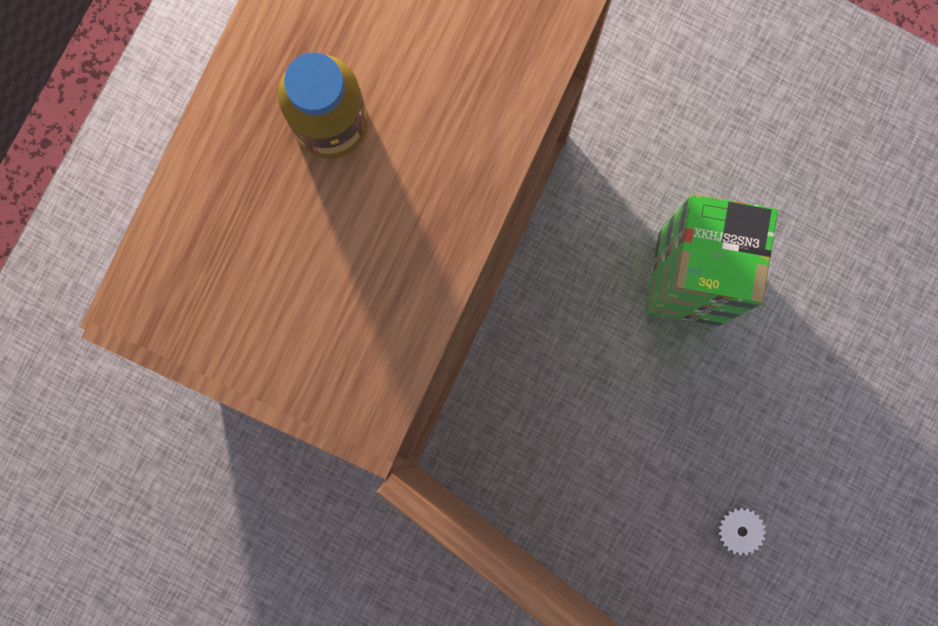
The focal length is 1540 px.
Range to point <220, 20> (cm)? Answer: 136.5
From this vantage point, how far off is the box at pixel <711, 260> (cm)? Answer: 114.3
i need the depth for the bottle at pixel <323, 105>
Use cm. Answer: 78.6
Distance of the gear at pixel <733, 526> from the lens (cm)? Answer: 131.2
